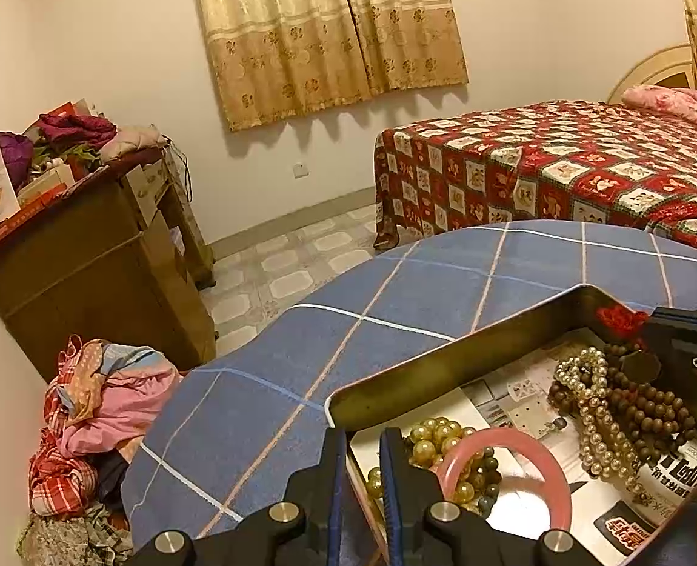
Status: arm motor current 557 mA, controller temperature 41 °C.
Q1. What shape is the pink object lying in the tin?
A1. It is a round ring.

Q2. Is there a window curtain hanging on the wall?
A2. Yes, a patterned golden curtain hangs on the wall.

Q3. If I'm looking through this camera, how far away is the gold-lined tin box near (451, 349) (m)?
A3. 0.206

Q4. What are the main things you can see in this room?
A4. Bed, curtains, piled clothes, brown furniture, tin, beads, pink ring

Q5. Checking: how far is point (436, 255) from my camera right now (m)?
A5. 0.370

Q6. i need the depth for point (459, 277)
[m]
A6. 0.334

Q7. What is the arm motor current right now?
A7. The arm motor current is 557 mA.

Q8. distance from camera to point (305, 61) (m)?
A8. 1.823

